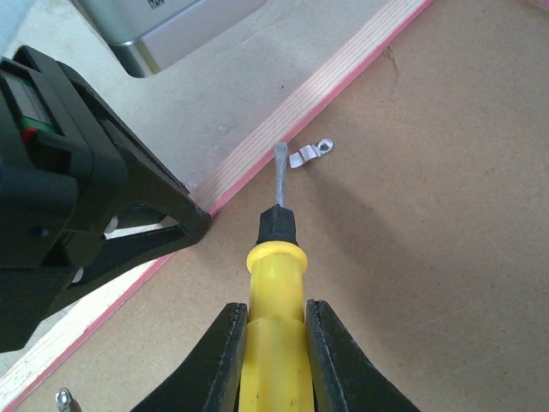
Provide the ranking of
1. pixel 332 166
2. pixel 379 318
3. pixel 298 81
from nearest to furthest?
pixel 379 318 < pixel 332 166 < pixel 298 81

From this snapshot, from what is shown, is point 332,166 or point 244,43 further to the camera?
point 244,43

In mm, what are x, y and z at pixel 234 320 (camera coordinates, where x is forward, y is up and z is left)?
(77, -27, 9)

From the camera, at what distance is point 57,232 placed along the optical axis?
0.064 m

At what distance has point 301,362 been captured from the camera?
0.080 m

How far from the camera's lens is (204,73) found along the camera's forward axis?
201 mm

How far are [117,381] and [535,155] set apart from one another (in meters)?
0.211

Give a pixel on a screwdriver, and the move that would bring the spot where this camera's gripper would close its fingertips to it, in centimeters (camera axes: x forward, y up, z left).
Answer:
(276,258), offset (0.6, 1.7, 0.0)

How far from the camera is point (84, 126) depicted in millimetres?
82

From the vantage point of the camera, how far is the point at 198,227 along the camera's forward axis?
0.151m

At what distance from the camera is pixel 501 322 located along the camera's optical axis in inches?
4.96

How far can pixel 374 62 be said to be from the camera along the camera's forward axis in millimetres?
166

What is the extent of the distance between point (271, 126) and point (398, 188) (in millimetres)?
67

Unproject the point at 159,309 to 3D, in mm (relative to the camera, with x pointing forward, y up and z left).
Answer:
(161, -51, 55)

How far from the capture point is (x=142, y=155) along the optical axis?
106 mm

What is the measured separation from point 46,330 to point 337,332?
0.585ft

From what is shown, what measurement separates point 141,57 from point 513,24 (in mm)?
168

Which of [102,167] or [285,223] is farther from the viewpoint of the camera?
[285,223]
